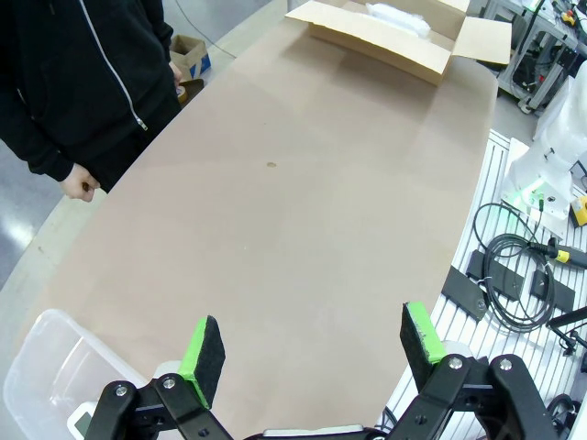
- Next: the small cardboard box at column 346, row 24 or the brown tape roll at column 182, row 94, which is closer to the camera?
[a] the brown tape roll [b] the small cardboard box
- b
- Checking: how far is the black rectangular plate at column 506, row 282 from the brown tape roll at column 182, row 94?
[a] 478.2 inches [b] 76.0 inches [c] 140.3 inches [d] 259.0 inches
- b
